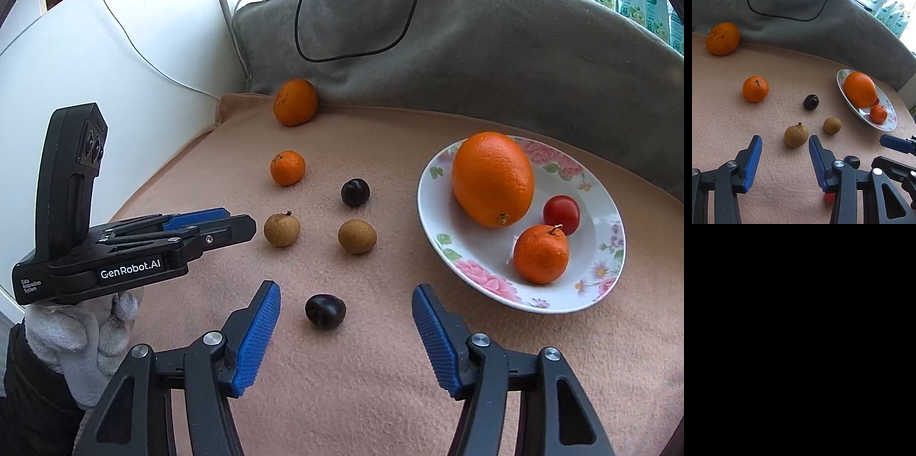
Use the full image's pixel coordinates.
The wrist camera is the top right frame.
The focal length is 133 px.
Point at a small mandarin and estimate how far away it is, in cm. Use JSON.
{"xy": [756, 88], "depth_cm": 16.9}
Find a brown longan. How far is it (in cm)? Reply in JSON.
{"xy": [796, 135], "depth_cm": 14.4}
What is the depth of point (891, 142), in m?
0.139
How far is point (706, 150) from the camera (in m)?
0.118
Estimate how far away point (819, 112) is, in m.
0.210
